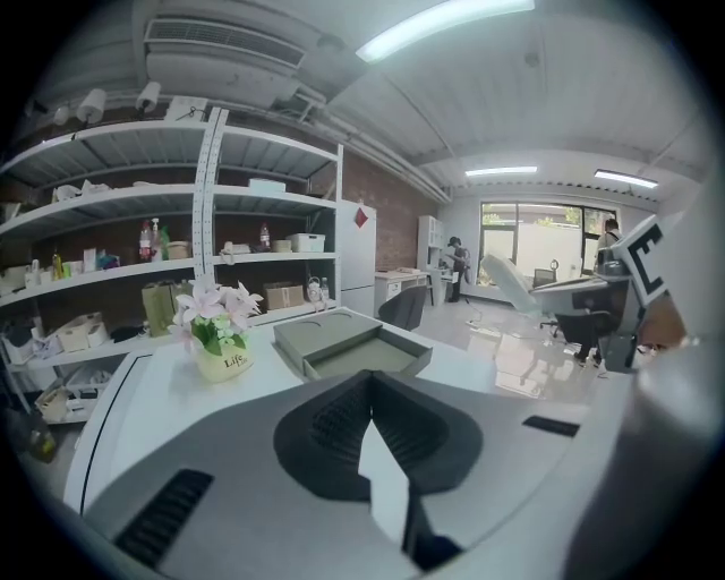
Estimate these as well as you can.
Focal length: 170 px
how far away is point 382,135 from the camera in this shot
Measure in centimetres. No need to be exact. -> 208 cm
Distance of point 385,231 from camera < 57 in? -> no
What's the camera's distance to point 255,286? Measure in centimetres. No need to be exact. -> 149 cm
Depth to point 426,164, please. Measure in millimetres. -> 2572 mm
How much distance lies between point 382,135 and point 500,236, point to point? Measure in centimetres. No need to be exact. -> 368 cm
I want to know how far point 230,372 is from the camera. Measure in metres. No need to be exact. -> 0.27 m
